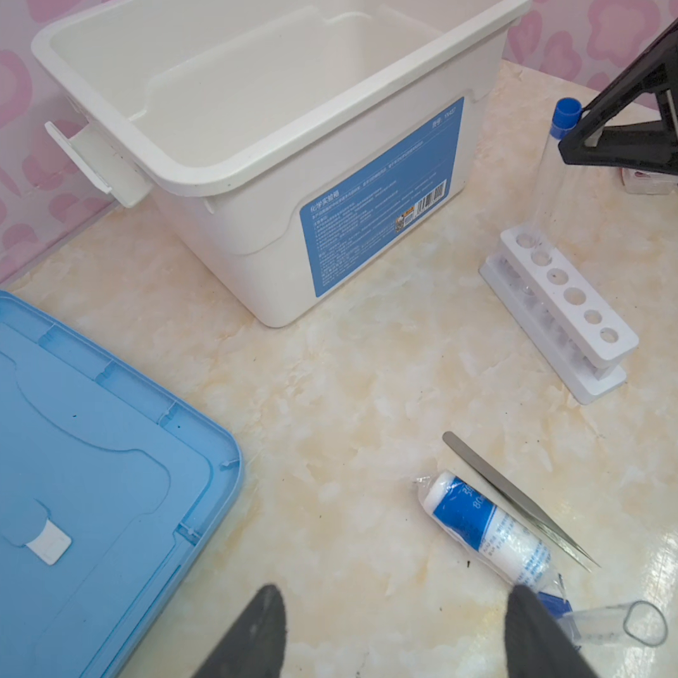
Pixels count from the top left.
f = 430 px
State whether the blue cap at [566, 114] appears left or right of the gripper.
Right

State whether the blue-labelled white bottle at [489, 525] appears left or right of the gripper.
Right

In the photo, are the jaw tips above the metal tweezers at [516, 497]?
No

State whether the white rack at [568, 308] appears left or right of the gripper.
Right

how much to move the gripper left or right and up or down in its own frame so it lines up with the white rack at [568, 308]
Right: 5.7 inches / down: 1.0 inches

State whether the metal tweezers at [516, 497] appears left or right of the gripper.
Right

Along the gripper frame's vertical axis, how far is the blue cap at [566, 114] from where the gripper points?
Up: 3.9 inches

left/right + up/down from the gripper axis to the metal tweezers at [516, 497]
Right: 3.7 inches / down: 5.1 inches

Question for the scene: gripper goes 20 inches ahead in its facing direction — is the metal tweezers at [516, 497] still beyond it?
No

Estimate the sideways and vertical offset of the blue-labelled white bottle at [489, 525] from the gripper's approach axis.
Right: 2.6 inches / down: 4.8 inches

